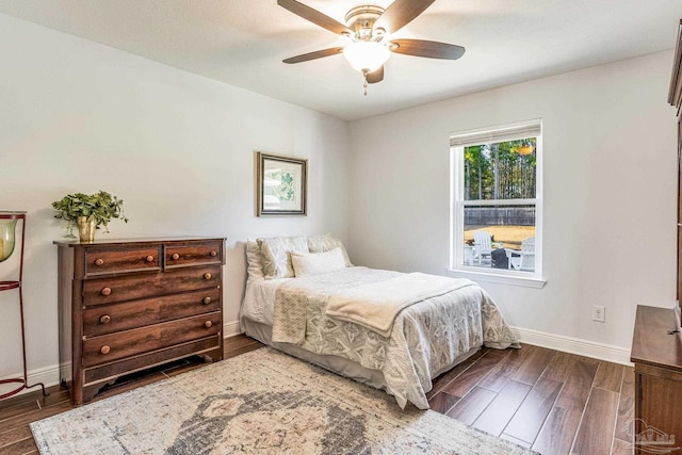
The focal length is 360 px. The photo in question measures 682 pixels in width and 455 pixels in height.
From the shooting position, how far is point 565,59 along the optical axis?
2.76 metres

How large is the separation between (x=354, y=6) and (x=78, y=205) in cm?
208

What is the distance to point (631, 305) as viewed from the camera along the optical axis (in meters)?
2.79

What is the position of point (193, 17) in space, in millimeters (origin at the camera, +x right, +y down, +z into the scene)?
(-911, -1295, 2229)

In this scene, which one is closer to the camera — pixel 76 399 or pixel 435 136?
pixel 76 399

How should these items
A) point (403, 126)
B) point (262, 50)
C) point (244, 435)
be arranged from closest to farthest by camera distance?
point (244, 435), point (262, 50), point (403, 126)

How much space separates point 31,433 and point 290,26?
8.93ft

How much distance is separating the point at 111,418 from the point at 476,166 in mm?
3550

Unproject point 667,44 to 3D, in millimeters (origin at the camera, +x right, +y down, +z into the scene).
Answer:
(2286, -1283, 2527)

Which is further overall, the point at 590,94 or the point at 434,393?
the point at 590,94

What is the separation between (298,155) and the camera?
4.04 meters

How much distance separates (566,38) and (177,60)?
286cm

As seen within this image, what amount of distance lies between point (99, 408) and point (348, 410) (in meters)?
1.46

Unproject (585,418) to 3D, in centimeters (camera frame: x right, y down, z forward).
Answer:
(139, 109, 205)

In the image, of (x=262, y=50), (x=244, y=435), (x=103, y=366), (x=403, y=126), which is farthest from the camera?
(x=403, y=126)

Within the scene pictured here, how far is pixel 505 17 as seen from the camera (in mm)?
2203

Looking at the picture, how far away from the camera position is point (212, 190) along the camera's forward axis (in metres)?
3.30

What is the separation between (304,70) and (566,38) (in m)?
1.92

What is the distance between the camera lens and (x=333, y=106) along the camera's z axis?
4012 mm

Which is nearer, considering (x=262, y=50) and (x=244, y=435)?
(x=244, y=435)

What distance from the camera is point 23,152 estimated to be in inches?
90.9

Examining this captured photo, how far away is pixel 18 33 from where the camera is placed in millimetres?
2285

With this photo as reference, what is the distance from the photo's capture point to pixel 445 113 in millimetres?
3748
